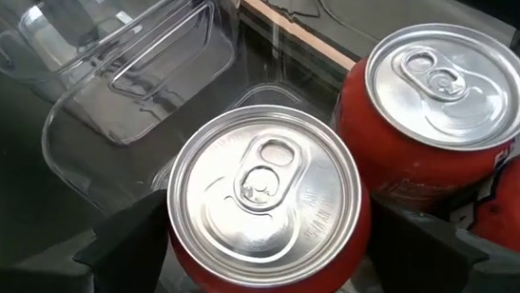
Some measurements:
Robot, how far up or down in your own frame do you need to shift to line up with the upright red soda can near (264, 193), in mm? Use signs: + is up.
16

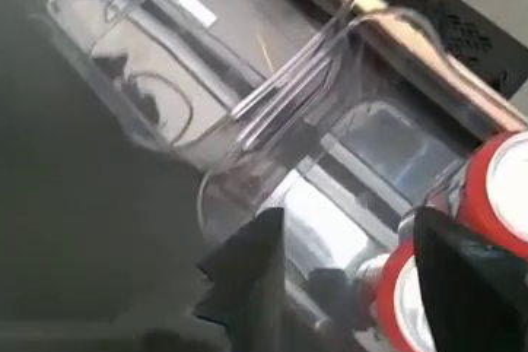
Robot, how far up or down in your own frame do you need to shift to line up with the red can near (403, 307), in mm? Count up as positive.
-82

